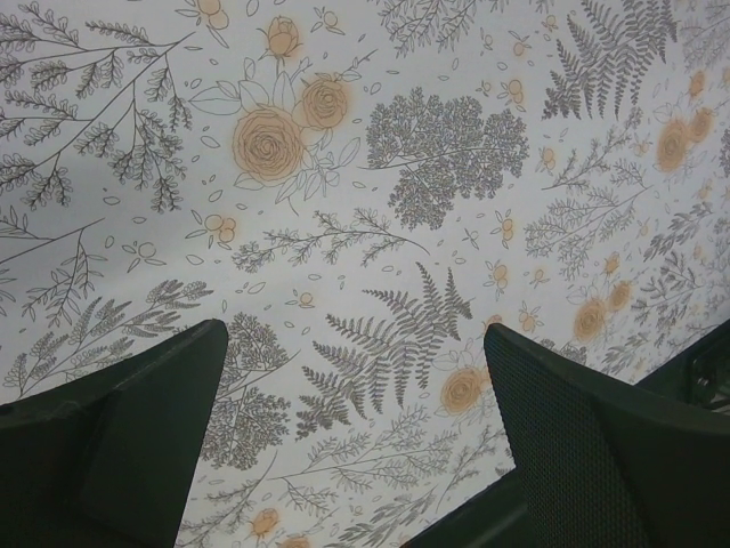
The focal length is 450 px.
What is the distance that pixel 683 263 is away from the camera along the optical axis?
44.9cm

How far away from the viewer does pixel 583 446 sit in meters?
0.084

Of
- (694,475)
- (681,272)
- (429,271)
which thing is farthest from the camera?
(681,272)

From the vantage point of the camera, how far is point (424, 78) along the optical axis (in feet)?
0.901

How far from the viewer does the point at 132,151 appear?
8.55 inches

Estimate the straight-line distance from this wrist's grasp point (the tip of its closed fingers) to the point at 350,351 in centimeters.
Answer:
15.5

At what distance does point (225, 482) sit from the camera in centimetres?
28.5

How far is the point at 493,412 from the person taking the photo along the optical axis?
0.380m

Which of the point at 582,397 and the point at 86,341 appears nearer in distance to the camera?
the point at 582,397

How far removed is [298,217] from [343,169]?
4.0cm

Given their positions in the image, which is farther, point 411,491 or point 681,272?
point 681,272

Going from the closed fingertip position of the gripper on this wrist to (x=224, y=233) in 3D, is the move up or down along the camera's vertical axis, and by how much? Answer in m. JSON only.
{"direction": "up", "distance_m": 0.043}

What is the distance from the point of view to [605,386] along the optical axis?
91 millimetres

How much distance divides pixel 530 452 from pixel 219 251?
0.191 meters

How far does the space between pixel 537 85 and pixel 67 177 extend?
0.298 m

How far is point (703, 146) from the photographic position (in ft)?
1.361

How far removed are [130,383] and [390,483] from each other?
0.302 metres

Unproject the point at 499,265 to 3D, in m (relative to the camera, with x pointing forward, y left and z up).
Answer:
(0.339, -0.109, 0.010)

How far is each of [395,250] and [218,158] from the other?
12.4 centimetres

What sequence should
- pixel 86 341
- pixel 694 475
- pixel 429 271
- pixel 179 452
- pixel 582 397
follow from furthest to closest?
1. pixel 429 271
2. pixel 86 341
3. pixel 179 452
4. pixel 582 397
5. pixel 694 475

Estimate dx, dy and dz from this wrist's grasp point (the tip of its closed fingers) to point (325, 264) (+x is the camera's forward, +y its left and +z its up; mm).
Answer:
(128, 17, 27)

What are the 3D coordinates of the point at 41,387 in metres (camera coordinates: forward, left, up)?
(0.226, 0.161, -0.056)

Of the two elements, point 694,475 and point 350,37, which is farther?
point 350,37

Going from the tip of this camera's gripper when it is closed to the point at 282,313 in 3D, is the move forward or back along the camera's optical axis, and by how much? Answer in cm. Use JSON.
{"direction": "forward", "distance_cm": 12.4}

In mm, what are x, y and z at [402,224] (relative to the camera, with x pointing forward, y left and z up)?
(294, -30, 35)

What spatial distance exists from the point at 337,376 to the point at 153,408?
0.208 m

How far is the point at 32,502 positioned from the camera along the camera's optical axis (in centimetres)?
6.3
